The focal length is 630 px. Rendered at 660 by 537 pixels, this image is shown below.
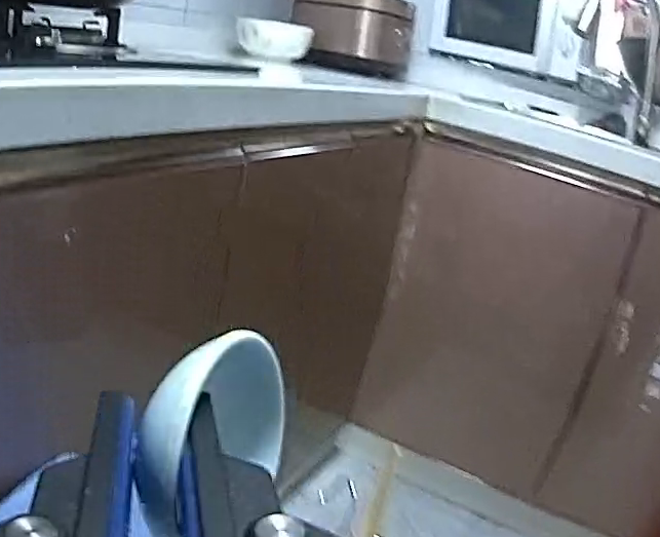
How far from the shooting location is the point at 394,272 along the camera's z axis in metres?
1.279

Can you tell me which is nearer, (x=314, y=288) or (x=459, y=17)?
(x=314, y=288)

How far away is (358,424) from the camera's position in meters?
1.396

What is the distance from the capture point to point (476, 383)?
124.7cm

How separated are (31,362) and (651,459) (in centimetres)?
114.6

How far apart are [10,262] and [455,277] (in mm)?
941

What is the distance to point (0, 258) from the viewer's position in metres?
0.403

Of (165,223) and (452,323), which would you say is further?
(452,323)

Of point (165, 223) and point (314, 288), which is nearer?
point (165, 223)

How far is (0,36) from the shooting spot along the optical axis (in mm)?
649

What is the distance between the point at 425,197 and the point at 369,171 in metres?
0.247

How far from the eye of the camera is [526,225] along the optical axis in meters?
1.140

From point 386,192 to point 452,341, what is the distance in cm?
34.3

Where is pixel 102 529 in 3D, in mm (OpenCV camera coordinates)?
(-30, 37, 78)

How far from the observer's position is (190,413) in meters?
0.104

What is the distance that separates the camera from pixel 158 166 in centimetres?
53.3

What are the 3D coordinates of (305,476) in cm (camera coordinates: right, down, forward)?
(-3.7, 43.7, 128.3)

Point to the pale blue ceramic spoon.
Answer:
(230, 426)
